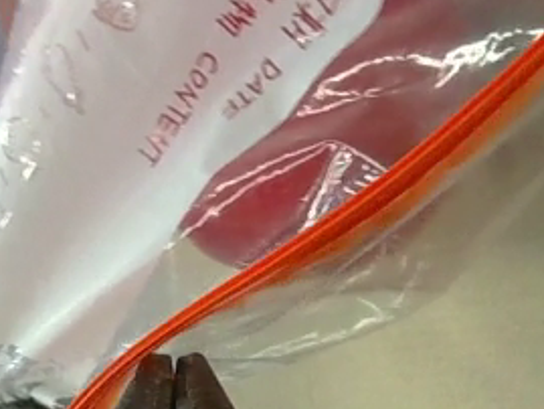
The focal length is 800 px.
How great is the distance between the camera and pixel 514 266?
0.251 metres

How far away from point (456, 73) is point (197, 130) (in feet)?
0.148

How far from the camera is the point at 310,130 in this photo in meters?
0.142

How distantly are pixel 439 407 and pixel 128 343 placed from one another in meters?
0.184

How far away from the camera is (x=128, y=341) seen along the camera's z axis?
15.8cm

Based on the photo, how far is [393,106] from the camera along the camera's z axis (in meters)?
0.142

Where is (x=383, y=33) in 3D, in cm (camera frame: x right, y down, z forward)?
(1.8, -2.8, 14.0)

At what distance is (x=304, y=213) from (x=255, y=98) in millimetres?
22

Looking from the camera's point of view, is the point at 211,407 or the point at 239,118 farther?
the point at 239,118

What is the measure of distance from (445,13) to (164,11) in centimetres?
4.7

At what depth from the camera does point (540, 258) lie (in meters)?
0.239

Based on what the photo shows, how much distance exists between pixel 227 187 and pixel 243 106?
0.015m

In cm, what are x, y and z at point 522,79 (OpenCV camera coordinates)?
(3.5, -1.7, 12.0)

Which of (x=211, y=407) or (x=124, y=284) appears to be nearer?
(x=211, y=407)

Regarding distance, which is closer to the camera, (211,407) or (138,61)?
(211,407)

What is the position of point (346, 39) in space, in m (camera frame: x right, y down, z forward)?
(0.012, -0.027, 0.136)

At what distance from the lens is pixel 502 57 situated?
141 mm

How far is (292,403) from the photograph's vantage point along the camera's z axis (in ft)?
1.528

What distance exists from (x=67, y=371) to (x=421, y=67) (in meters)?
0.094

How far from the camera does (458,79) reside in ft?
0.466

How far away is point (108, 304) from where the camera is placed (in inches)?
6.12
